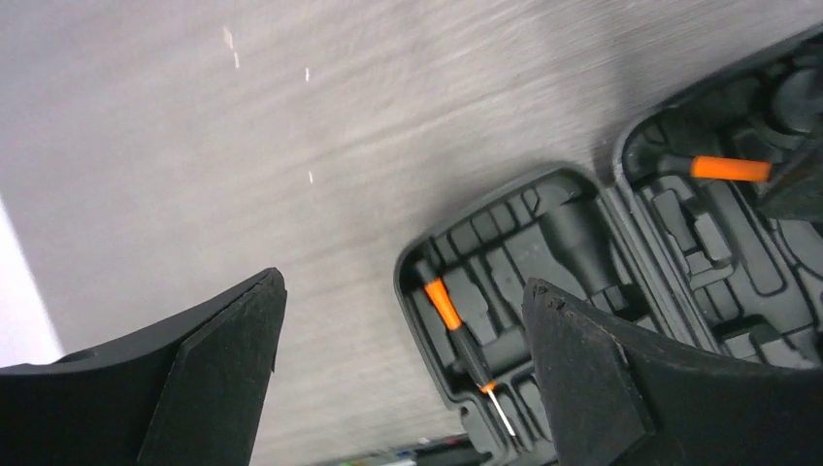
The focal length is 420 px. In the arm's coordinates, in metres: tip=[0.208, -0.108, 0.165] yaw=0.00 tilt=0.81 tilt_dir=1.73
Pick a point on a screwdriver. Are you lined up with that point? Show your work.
Screwdriver: pixel (464, 342)
Going straight down, the gripper lands at: (436, 248)
Error right in the picture ~ 0.019 m
Error up in the picture ~ -0.058 m
Picture right, in the arm's axes = (cos(yaw), sin(yaw)) = (cos(0.00), sin(0.00)) = (1.000, 0.000)
Picture up, in the arm's axes = (-sin(yaw), cos(yaw)) = (0.000, 1.000)
Move = error right * picture right + error up * picture up = 0.019 * (1.000, 0.000) + (-0.058) * (0.000, 1.000) = (0.019, -0.058) m
Target = tip + move = (0.208, -0.108) + (0.019, -0.058) = (0.227, -0.166) m
Distance to move = sqrt(0.019**2 + (-0.058)**2) = 0.061 m
Lined up (within 0.02 m)? 0.061 >= 0.02, so no
